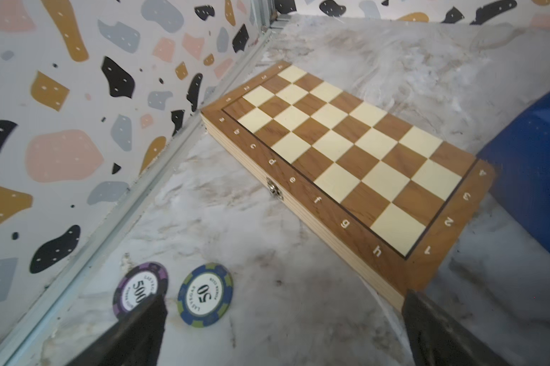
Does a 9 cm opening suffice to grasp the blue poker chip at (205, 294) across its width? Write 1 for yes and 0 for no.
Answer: 1
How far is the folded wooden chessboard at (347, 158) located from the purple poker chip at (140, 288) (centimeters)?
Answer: The distance is about 18.5 cm.
